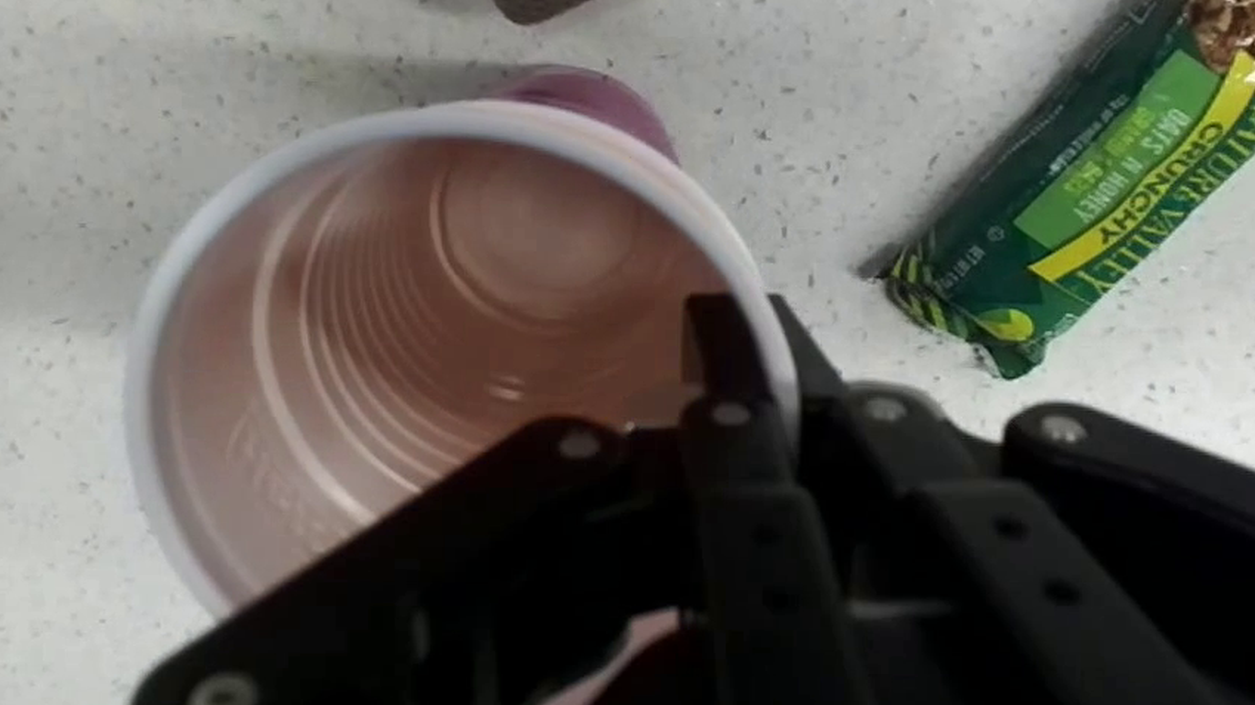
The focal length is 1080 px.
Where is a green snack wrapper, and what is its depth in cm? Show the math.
Position in the image: (1209, 65)
Opposite edges: (1085, 63), (1216, 189)
Span in the image = sqrt((1216 - 1085)**2 + (189 - 63)**2) = 182 px
Physical span ~ 4.2 cm
Distance = focal length * physical span / span in the image = 1080 * 4.2 / 182 = 24.9 cm
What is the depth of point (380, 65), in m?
0.289
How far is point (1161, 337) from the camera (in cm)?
29.8
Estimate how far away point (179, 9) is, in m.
0.289
